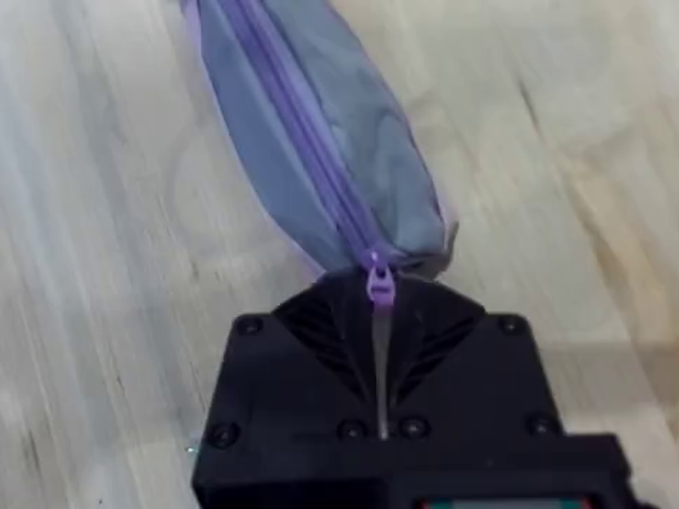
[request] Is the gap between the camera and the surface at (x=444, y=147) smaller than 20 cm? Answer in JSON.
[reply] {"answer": false}
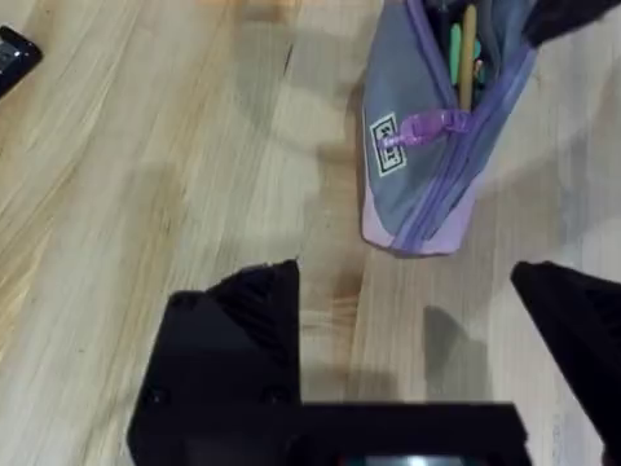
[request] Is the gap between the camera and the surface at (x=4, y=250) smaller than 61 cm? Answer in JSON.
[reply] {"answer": true}
